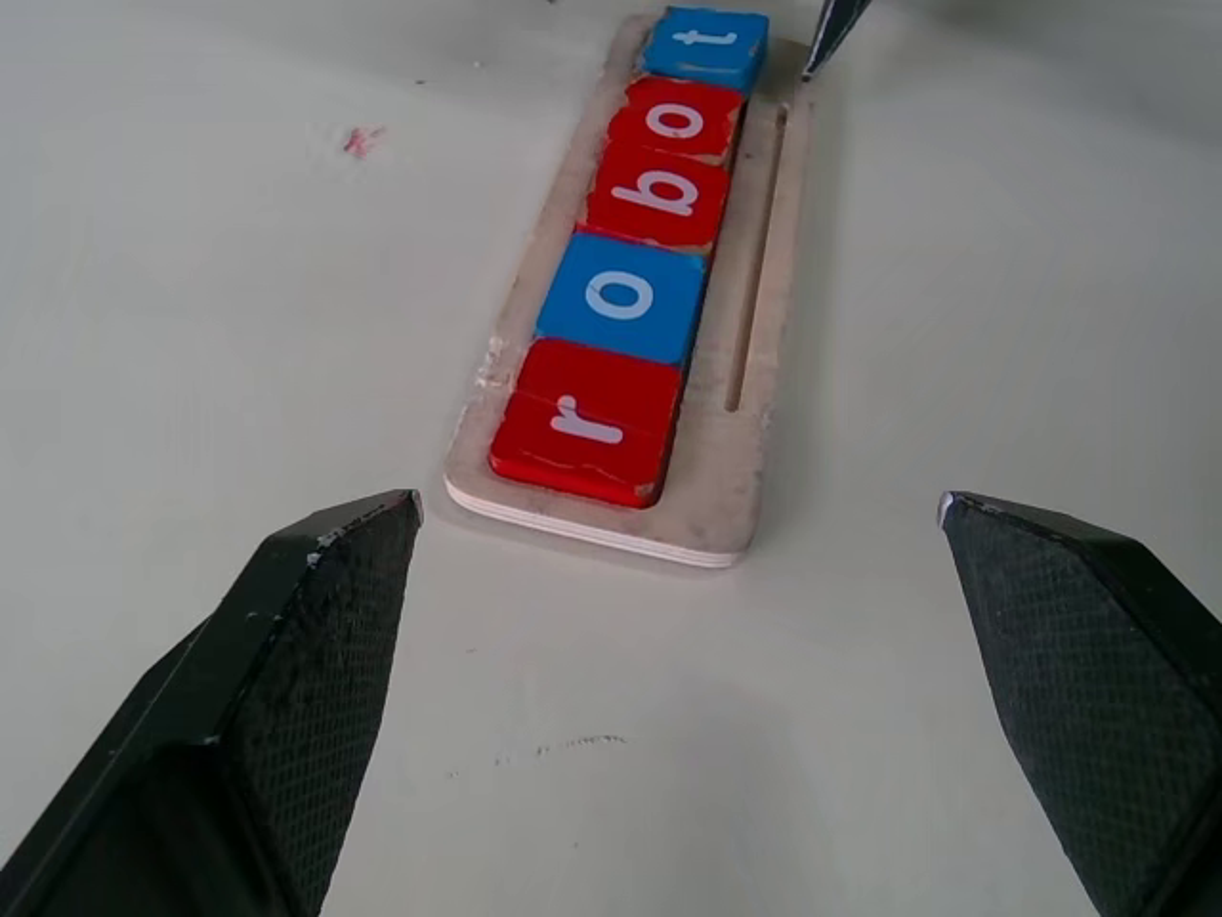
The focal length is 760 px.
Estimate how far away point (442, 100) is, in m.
0.19
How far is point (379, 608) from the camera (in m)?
0.08
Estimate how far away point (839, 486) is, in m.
0.15
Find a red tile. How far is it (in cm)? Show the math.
Pixel: (587, 419)
Edge pixels: (508, 404), (668, 441)
Apparent span = sqrt((668 - 508)**2 + (441 - 404)**2) = 164 px
Real span ~ 3.1 cm
Depth = focal length * real span / apparent span = 760 * 3.1 / 164 = 14.4 cm
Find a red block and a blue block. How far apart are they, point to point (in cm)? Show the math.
Red block: pixel (673, 115), depth ~ 18.6 cm
Blue block: pixel (621, 297), depth ~ 15.5 cm
Gap across the image ~ 5.3 cm
Depth gap = 18.6 - 15.5 = 3.1 cm
Distance = sqrt(gap across the image**2 + depth gap**2) = sqrt(5.3**2 + 3.1**2) = 6.1 cm
